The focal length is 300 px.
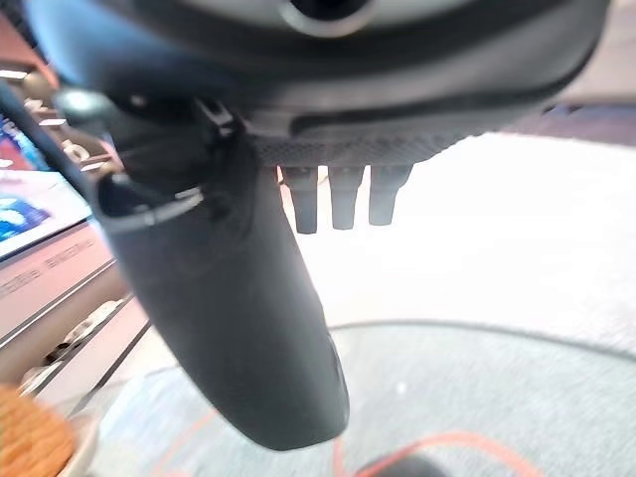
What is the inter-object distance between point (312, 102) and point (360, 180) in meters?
0.06

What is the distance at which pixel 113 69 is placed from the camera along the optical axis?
0.145 feet

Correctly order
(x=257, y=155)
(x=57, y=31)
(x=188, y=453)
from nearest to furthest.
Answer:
(x=57, y=31), (x=257, y=155), (x=188, y=453)

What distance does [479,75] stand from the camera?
0.144ft

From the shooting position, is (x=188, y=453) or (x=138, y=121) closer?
(x=138, y=121)

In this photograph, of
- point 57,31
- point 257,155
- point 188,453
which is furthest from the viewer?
point 188,453

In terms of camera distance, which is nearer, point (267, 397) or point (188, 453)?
point (267, 397)

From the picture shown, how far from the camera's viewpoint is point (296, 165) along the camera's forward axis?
0.07m

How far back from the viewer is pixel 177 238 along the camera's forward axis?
5.1cm

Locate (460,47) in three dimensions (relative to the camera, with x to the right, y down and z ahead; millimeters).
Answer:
(19, -27, 41)

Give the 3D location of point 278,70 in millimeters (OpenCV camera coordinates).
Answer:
(-6, -26, 44)

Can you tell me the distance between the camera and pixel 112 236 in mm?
49

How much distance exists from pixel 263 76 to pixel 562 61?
0.140 ft

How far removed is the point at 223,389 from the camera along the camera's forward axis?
2.49 inches

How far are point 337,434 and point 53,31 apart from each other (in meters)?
0.10

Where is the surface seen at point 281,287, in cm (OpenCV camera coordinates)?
(-0.7, 0.8, 6.0)

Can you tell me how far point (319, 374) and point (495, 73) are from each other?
65mm

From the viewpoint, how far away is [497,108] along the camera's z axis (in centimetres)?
4.8

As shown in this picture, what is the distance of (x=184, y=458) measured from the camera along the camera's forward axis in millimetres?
278

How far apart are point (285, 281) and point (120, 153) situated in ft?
0.12

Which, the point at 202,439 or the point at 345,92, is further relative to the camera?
the point at 202,439

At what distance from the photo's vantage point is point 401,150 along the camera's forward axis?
6.3 cm
